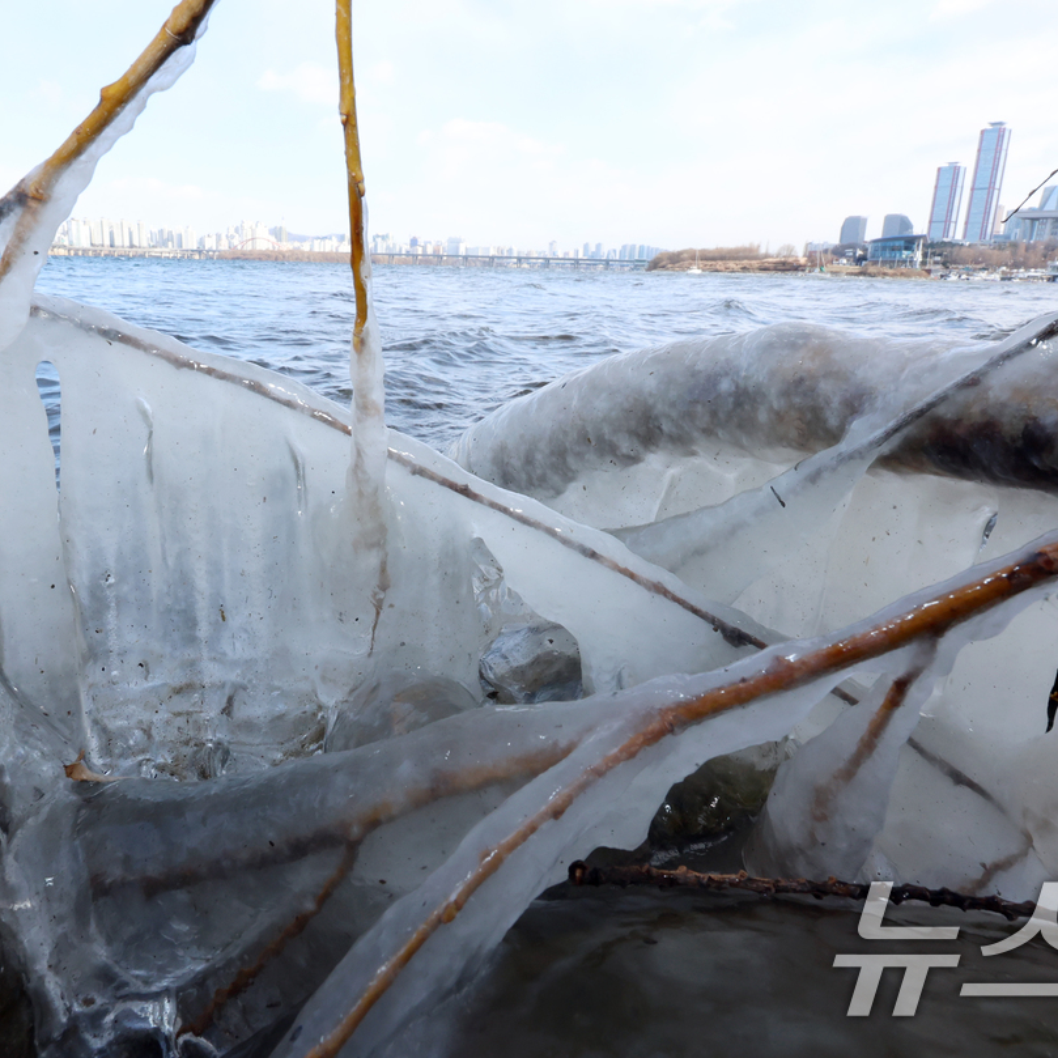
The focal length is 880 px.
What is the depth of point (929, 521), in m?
0.728
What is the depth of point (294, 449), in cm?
71.5
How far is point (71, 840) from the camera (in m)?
0.531
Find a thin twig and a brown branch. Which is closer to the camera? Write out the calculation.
Thin twig: at (273, 944), depth ~ 50.8 cm
Brown branch: at (434, 480), depth ~ 69.8 cm
Comparison: 50.8 < 69.8
Closer to the camera: thin twig
